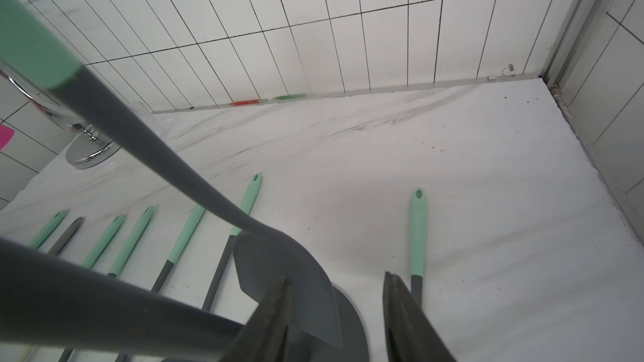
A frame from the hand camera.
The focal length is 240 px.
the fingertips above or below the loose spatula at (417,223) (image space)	Below.
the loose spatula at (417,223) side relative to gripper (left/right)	Right.
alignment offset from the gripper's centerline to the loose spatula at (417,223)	10 centimetres to the right; 13 centimetres down.
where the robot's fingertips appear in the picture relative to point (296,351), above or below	Above.
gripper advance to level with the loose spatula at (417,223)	17 centimetres.
